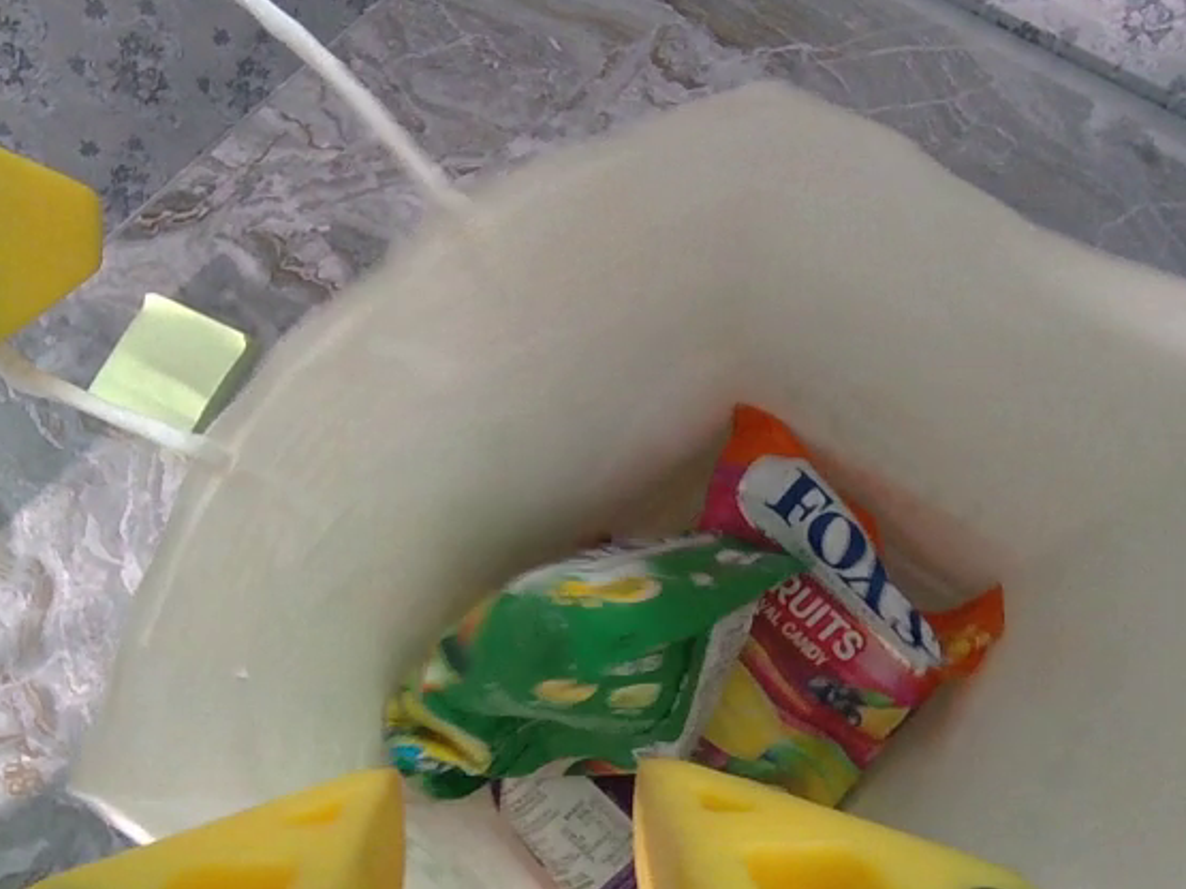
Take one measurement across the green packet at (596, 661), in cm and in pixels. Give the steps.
Physical size ≈ 11.4 cm
Edge pixels: (397, 691), (744, 639)
Apparent size = √((744 − 397)² + (691 − 639)²) = 351 px
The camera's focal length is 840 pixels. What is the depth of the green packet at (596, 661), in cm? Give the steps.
Distance = focal length × physical size / apparent size = 840 × 11.4 / 351 = 27.3 cm
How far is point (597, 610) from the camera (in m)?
0.248
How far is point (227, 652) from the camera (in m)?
0.182
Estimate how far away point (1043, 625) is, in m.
0.227
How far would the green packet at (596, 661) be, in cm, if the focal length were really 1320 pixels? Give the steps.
Distance = focal length × physical size / apparent size = 1320 × 11.4 / 351 = 42.9 cm
